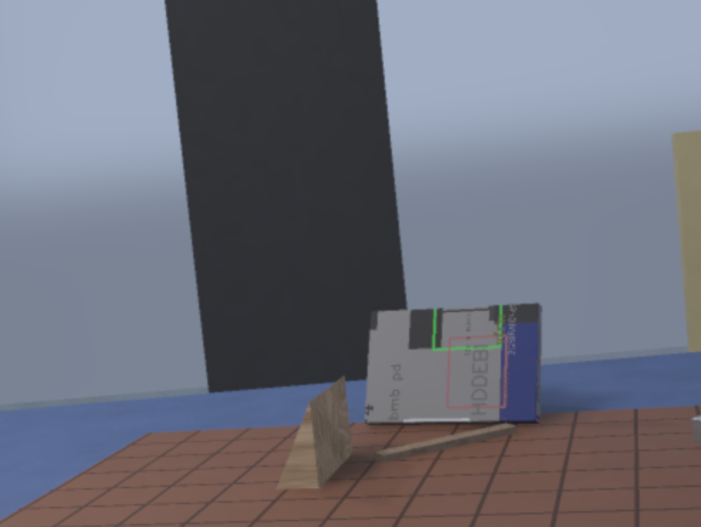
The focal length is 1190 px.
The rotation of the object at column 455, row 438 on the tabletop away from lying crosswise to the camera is 27°.
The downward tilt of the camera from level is 4°.
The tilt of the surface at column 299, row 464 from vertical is 0°.
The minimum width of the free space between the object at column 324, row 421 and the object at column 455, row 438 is 18 mm.
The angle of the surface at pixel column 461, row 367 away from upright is 24°.
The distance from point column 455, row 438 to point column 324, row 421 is 94 mm.
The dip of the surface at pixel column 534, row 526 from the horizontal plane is 0°.
